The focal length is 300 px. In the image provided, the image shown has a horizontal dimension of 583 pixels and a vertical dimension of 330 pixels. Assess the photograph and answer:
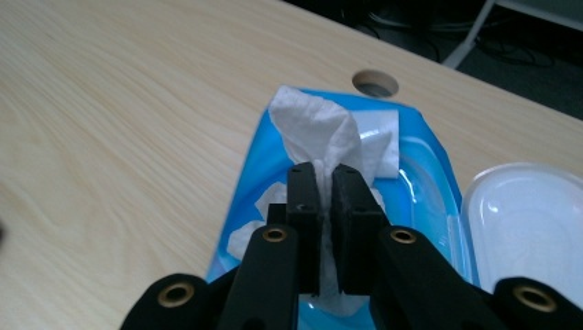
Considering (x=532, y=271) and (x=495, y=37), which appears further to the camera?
(x=495, y=37)

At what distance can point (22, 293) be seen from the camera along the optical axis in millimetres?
173

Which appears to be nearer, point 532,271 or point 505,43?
point 532,271

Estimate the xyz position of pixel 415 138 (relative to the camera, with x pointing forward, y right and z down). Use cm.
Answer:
(15.8, 6.6, -1.4)

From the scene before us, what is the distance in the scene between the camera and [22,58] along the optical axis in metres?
0.313

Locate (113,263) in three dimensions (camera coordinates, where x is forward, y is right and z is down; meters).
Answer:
(0.186, -0.111, 0.062)

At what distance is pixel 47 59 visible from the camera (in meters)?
0.314

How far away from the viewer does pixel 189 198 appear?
21.7 centimetres

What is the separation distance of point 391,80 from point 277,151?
0.204 m

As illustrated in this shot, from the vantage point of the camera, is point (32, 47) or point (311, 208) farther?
point (32, 47)

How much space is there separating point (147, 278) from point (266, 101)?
0.180 meters

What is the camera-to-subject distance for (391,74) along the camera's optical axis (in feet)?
1.066

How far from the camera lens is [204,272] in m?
0.185

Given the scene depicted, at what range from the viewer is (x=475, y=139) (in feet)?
0.885

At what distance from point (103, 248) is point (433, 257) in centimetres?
20.1

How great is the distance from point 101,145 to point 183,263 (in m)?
0.131

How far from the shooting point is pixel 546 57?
4.827 ft
